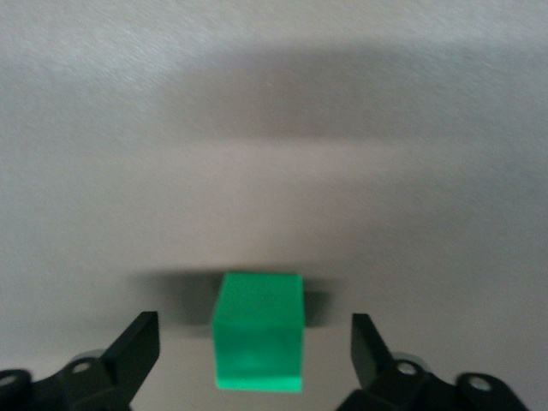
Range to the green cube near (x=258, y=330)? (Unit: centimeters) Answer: 12.2 cm
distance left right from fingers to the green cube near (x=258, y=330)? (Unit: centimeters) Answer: right 0.4 cm
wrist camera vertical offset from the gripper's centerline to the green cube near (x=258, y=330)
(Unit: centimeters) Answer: up 2.1 cm
